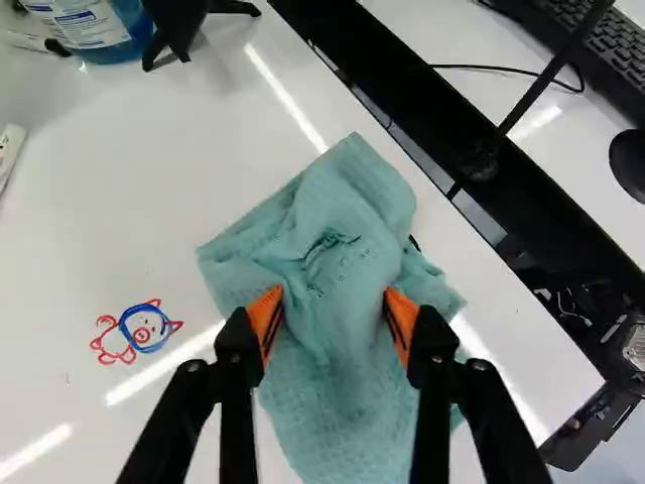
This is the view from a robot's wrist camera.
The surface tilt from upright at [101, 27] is 1°.
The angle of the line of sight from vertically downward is 16°.
